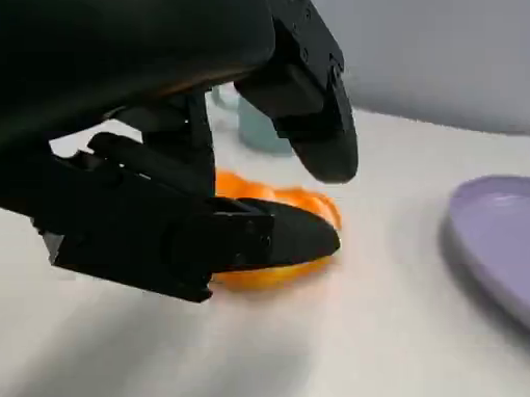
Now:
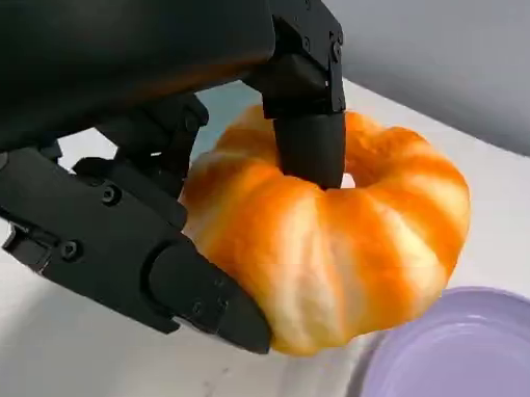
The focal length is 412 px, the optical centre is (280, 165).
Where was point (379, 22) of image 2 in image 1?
[363, 55]
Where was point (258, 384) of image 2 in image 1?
[381, 245]
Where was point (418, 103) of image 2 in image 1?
[407, 113]
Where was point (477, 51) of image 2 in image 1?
[439, 59]
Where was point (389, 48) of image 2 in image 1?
[374, 74]
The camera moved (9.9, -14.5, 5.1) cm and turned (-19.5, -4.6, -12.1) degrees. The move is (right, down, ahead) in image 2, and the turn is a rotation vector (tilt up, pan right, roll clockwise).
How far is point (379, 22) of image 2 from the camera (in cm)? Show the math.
In image 1: (363, 55)
Lens distortion: small
Corrected for the turn = (363, 55) rotated by (19.5, 4.6, 12.1) degrees = (457, -92)
Parallax in y = -92 - 22 = -114 px
Pixels from centre = -92 - 165 = -257 px
Depth = (focal length × move down - pixels from centre × move ahead) / parallax = (412 × (-14.5) - (-257) × 5.1) / (-114) = (-5974 - (-1310.7)) / (-114) = -4663.3 / (-114) = 40.9 cm
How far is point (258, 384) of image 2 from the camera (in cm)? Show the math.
In image 1: (381, 245)
Lens distortion: small
Corrected for the turn = (381, 245) rotated by (19.5, 4.6, 12.1) degrees = (411, 128)
Parallax in y = 128 - 384 = -256 px
Pixels from centre = 128 - 165 = -37 px
Depth = (focal length × move down - pixels from centre × move ahead) / parallax = (412 × (-14.5) - (-37) × 5.1) / (-256) = (-5974 - (-188.7)) / (-256) = -5785.3 / (-256) = 22.6 cm
